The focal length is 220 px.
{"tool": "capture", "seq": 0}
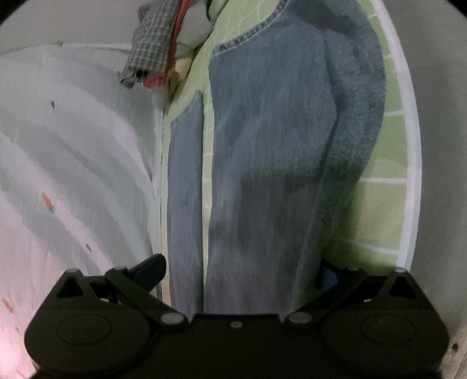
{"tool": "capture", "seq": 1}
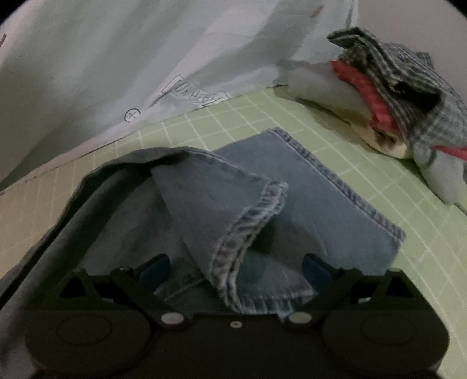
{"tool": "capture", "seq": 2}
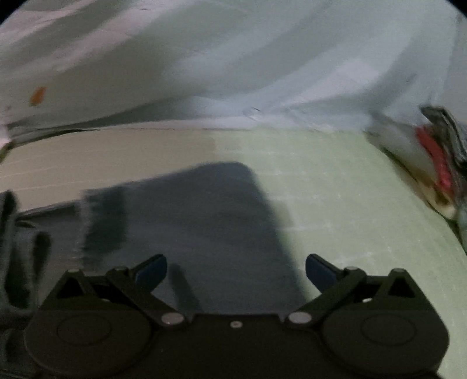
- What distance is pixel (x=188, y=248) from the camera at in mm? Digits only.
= 192
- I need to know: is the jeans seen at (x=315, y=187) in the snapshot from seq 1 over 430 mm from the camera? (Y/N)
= N
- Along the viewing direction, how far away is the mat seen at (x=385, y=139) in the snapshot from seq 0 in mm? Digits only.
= 96
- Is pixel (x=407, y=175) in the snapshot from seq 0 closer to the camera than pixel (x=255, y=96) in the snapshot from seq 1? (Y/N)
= Y
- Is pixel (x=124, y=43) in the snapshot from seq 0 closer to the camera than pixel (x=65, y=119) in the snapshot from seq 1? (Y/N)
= N
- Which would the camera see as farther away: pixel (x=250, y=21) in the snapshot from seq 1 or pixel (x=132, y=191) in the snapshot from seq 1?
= pixel (x=250, y=21) in the snapshot from seq 1
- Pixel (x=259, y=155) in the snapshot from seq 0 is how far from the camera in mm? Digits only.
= 194
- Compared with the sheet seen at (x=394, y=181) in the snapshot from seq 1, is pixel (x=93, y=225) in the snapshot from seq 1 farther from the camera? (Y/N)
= N
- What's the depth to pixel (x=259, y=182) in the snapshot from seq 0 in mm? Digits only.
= 193
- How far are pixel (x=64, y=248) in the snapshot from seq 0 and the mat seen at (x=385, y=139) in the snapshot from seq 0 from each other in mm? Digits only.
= 761
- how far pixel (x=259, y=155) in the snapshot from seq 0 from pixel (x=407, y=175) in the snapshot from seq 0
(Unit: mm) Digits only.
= 131
